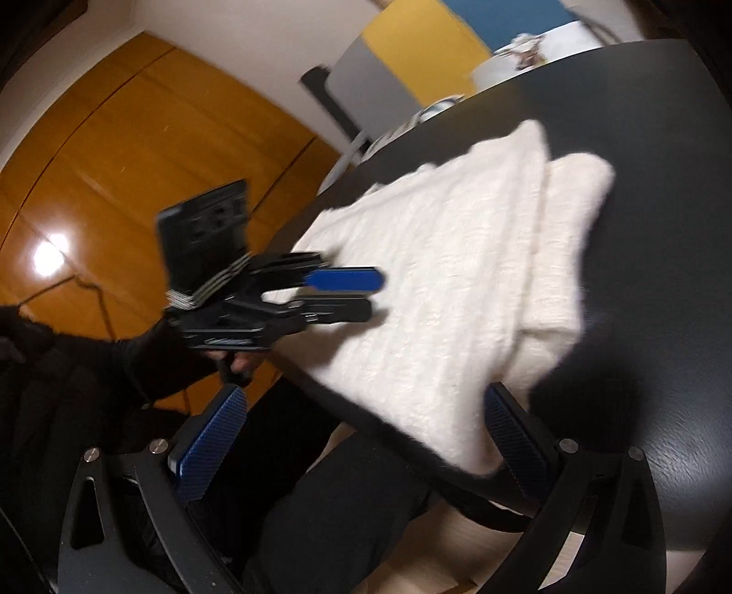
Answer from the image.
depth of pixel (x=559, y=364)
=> 10.8 cm.
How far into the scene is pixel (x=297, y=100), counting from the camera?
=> 141.0 cm.
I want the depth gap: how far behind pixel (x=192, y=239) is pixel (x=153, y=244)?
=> 94.2 cm.
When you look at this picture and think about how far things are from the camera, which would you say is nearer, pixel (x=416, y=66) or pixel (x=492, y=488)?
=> Pixel (x=492, y=488).
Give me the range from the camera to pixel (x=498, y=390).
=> 9.4 cm.
